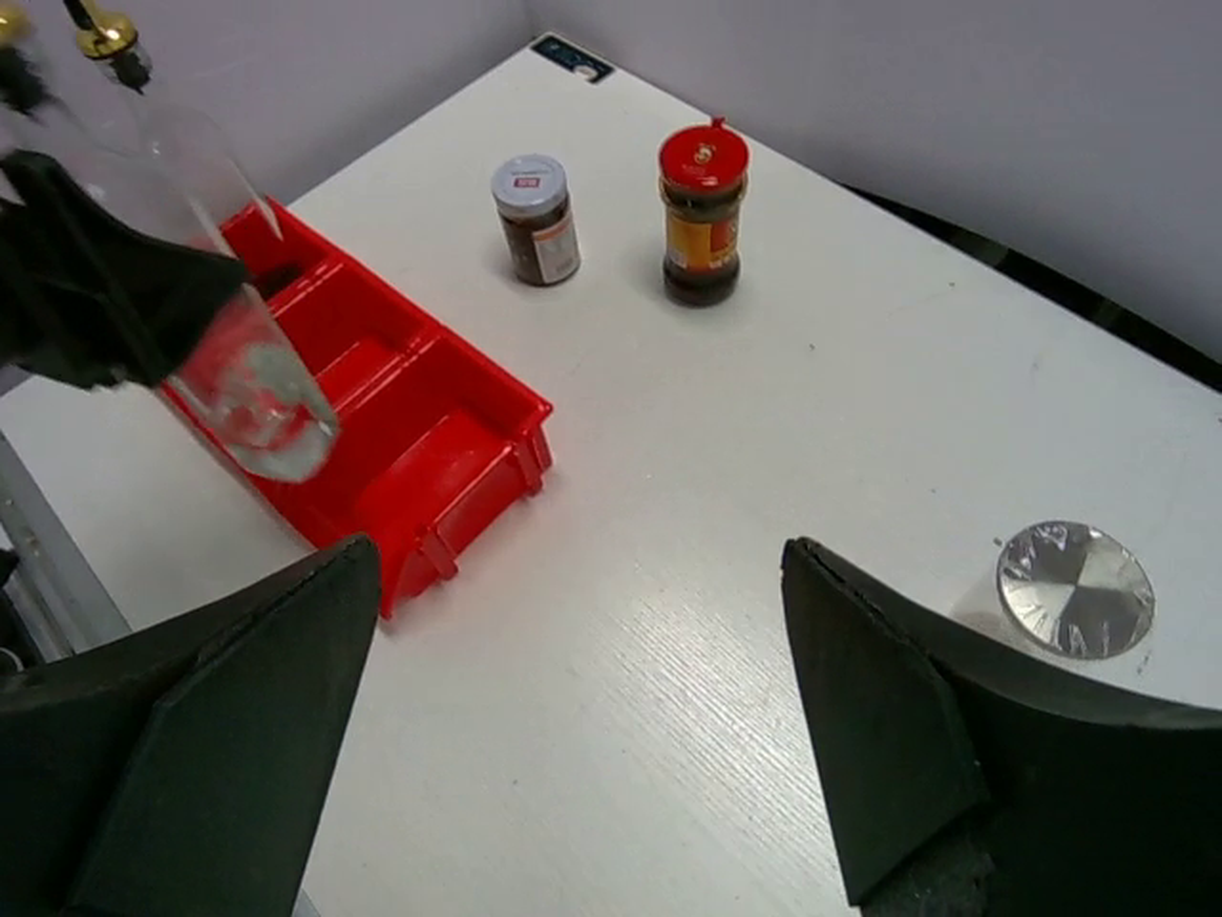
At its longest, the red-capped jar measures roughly 14.2 cm.
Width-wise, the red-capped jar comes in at 5.3 cm.
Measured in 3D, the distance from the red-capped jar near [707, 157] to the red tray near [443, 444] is 29.5 cm.
